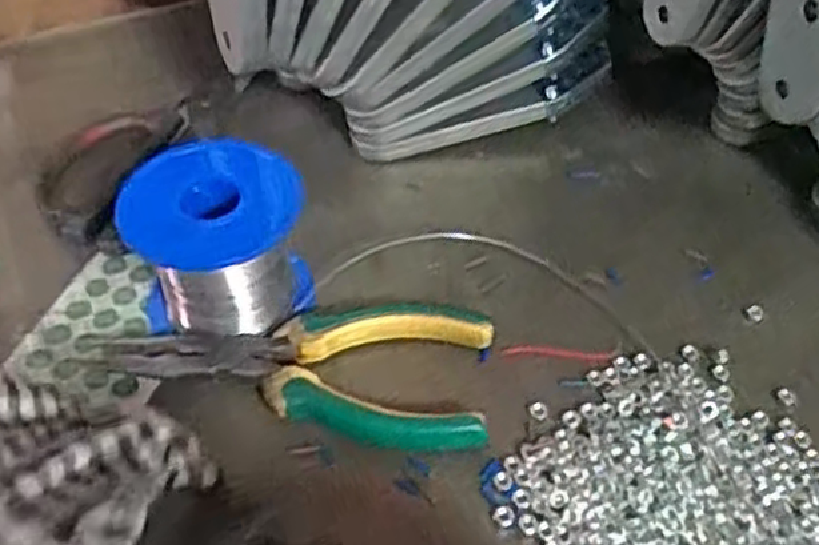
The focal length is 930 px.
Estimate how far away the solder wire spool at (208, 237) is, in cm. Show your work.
Opposite edges: (209, 138), (208, 334)
Actual size parallel to the image plane ≈ 7.7 cm
Apparent size = sqrt((209 - 208)^2 + (334 - 138)^2) = 196 px
Depth = focal length * actual size / apparent size = 930 * 7.7 / 196 = 36.5 cm
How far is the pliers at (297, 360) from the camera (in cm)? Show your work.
Opposite edges: (79, 342), (487, 441)
Actual size parallel to the image plane ≈ 16.5 cm
Apparent size = sqrt((487 - 79)^2 + (441 - 342)^2) = 420 px
Depth = focal length * actual size / apparent size = 930 * 16.5 / 420 = 36.5 cm
